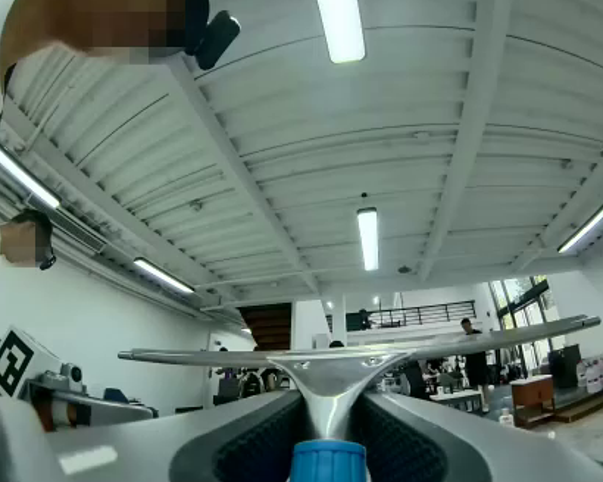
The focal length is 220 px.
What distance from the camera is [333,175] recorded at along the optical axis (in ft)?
6.92

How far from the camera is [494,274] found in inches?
125.38

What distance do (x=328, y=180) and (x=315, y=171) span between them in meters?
0.17

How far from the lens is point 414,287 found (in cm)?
366.8

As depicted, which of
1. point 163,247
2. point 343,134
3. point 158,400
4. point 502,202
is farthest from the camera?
point 158,400

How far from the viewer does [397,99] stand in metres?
1.45

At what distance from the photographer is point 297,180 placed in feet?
7.17

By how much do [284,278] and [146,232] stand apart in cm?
243.6

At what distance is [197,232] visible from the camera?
116.13 inches

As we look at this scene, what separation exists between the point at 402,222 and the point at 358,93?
1633mm

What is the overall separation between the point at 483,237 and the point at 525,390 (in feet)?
8.02

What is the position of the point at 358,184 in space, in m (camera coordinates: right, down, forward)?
(0.546, -0.572, 2.171)

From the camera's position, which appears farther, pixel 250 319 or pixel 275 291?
pixel 250 319

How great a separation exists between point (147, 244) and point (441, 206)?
371.7cm

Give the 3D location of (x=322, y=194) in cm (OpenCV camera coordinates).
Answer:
(21.4, -48.4, 232.8)

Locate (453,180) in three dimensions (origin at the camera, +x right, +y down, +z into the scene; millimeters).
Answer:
(1396, -634, 1819)

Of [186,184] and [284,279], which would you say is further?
[284,279]

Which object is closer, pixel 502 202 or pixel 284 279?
pixel 502 202

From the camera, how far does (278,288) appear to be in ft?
14.49

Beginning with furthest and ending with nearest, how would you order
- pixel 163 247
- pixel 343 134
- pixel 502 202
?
1. pixel 163 247
2. pixel 502 202
3. pixel 343 134

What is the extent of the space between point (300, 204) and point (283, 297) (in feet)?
7.84

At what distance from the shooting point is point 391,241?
2.94 meters

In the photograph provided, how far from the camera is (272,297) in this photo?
4371 mm
